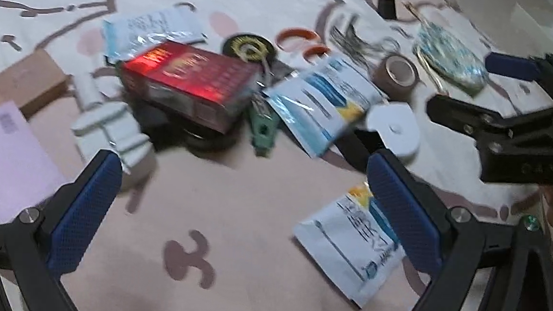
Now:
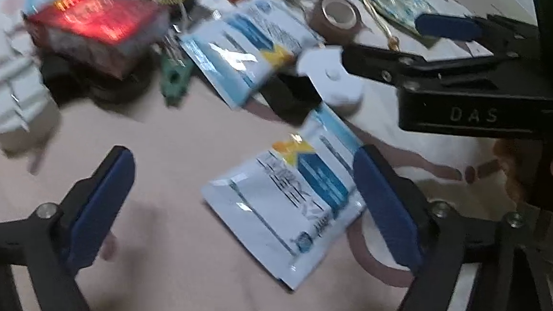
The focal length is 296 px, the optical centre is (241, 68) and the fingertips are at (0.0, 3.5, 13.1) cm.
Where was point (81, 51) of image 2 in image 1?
[180, 105]
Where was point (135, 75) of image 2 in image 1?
[230, 128]
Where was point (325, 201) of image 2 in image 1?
[389, 236]
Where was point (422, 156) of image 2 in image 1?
[464, 197]
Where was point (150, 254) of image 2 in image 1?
[243, 281]
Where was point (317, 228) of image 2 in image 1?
[381, 258]
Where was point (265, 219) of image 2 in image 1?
[342, 251]
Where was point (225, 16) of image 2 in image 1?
[303, 74]
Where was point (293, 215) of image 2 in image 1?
[364, 248]
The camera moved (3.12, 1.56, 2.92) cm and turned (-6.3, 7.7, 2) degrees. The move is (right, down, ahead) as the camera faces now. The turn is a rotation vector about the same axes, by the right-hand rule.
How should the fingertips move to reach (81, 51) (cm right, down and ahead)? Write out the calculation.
In image 1: (180, 105)
Lens distortion: too large to triangulate
Depth by eye ~ 15.3 cm
Right of the camera ~ -9.3 cm
Down from the camera ~ -1.0 cm
From the fingertips = (right, down, depth) - fingertips = (-9.3, -1.0, 15.3) - (0.0, 3.5, 13.1) = (-9.3, -4.5, 2.2) cm
If I closed now, would that point be between the fingertips? no
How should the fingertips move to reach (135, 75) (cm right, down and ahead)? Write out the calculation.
In image 1: (230, 128)
Lens distortion: too large to triangulate
Depth by eye ~ 17.2 cm
Right of the camera ~ -6.5 cm
Down from the camera ~ 0.4 cm
From the fingertips = (right, down, depth) - fingertips = (-6.5, 0.4, 17.2) - (0.0, 3.5, 13.1) = (-6.5, -3.1, 4.1) cm
If I closed now, would that point be between the fingertips? no
